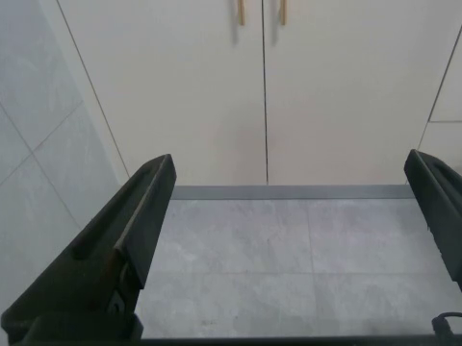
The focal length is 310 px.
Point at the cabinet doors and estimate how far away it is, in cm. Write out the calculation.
Position in the image: (260, 86)
Endpoints: (96, 92), (263, 92)
Apparent span = 263 - 96 = 167 px
Physical span ≈ 40.0 cm
Distance from the camera = focal length · physical span / apparent span = 310 · 40.0 / 167 = 74.3 cm
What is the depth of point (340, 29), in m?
0.651
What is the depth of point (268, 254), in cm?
89.1
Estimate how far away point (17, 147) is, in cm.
55.7
